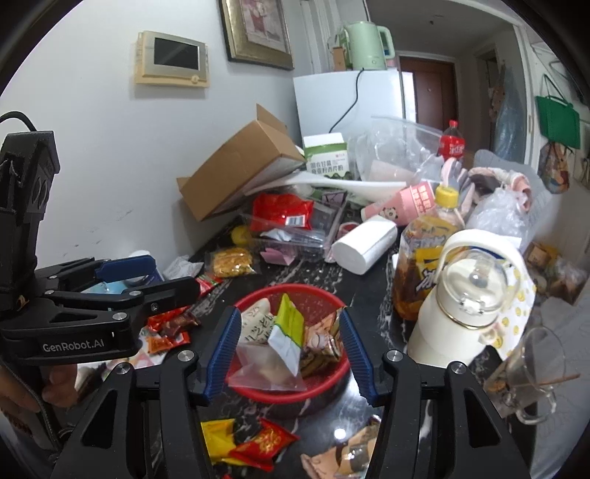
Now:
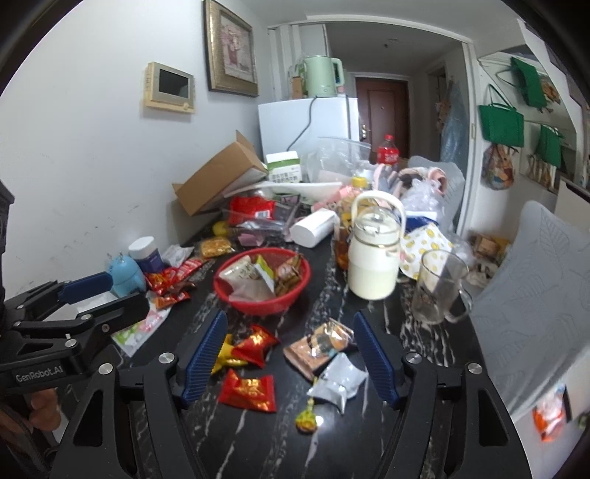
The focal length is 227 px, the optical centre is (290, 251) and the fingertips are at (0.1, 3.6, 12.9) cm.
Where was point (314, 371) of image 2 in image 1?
out of view
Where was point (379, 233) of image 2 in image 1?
[482, 312]
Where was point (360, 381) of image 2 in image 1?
out of view
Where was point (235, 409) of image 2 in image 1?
out of view
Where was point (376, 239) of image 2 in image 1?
[473, 319]
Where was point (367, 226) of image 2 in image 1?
[465, 297]
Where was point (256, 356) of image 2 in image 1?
[261, 462]
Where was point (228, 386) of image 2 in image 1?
out of view
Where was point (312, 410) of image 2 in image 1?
out of view
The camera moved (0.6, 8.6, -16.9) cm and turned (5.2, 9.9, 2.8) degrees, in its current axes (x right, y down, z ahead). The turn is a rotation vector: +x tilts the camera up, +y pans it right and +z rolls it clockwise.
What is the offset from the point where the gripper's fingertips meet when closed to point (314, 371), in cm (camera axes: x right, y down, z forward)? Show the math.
Match in image 1: out of view, so can't triangulate
Depth ~ 27.4 cm
Right of the camera ~ 3.2 cm
Down from the camera ~ 16.2 cm
From the fingertips = (right, down, depth) - fingertips = (3.2, 16.2, 27.4) - (0.1, 3.6, 12.9) = (3.1, 12.6, 14.5) cm
Between the fingers? no
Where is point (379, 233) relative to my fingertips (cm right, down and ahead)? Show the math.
Match in image 1: (482, 312)
Lens distortion: too large to triangulate
Depth ~ 32.9 cm
Right of the camera ~ 13.6 cm
Down from the camera ~ -2.9 cm
From the fingertips = (right, down, depth) - fingertips = (13.6, -2.9, 32.9) - (0.1, 3.6, 12.9) = (13.5, -6.5, 20.0) cm
Between the fingers? no
